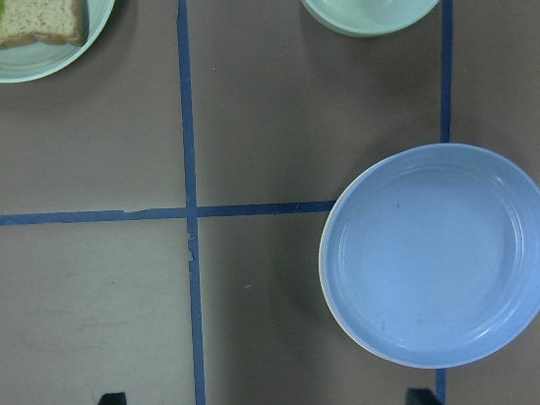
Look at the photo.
[request] Which way should I jog the tool to line it up with the blue plate at [432, 256], left or right?
[reply] right
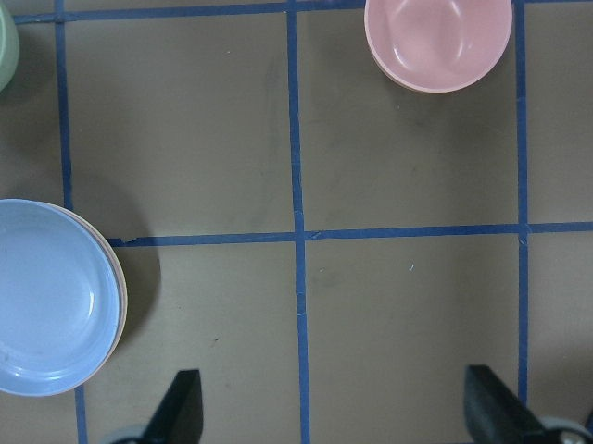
[request] Which way should I jog the tool to line it up with the blue plate at [46, 296], left or right?
[reply] left
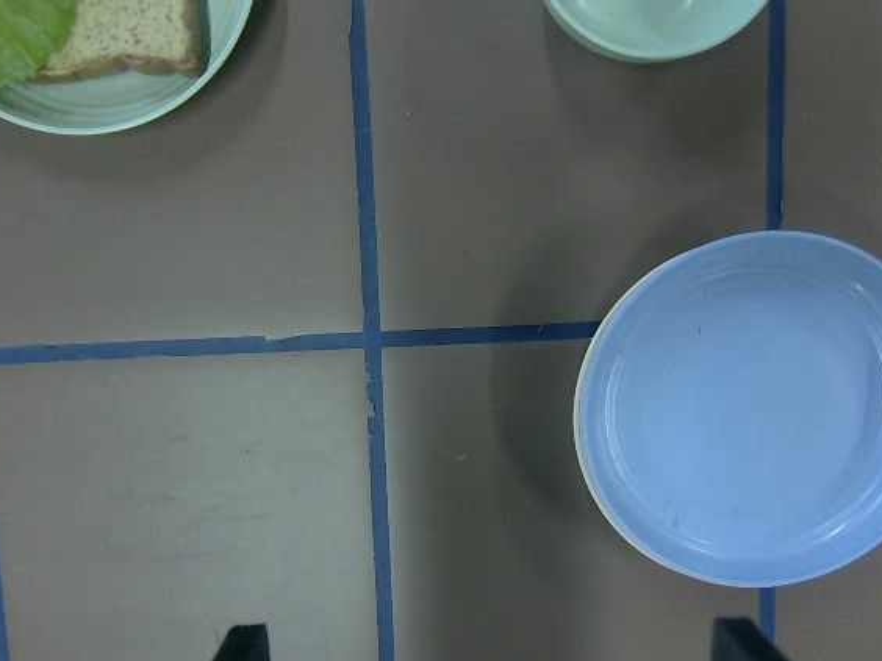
[request] Which way should I jog the tool to line it up with the blue plate at [746, 407], left or right?
[reply] right
